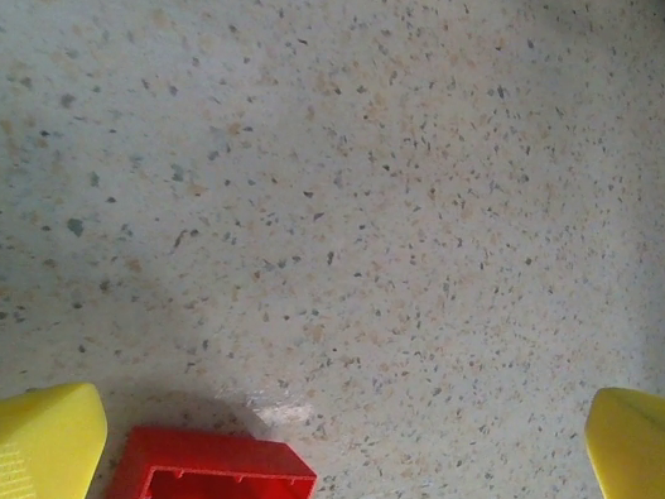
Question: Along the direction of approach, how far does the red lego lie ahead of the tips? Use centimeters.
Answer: 1.1 centimetres.

